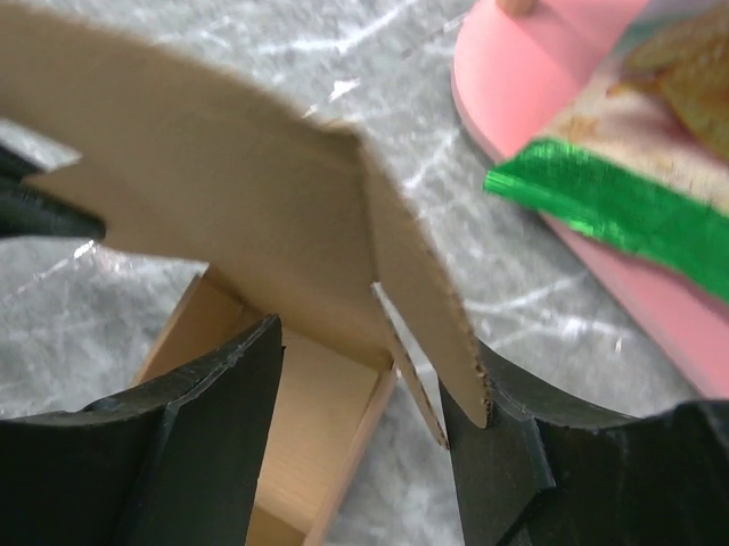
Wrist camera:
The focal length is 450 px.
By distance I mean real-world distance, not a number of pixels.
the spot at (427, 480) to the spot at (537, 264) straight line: 15cm
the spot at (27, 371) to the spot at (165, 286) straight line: 10cm
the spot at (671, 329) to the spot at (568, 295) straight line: 6cm
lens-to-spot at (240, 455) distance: 10cm
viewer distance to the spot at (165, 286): 29cm
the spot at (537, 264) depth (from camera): 30cm
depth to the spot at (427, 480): 26cm
